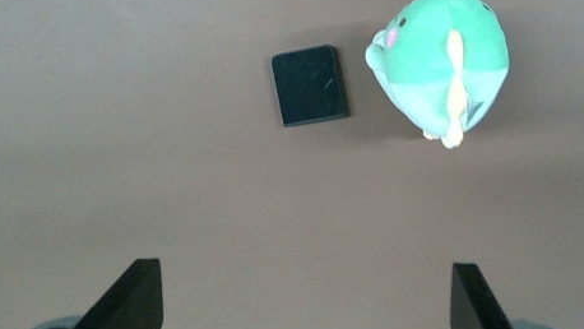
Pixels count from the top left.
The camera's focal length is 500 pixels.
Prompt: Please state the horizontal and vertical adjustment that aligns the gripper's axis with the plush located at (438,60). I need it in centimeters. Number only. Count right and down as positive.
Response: [8.6, -6.1]

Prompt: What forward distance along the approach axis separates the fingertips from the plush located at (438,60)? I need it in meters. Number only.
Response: 0.226

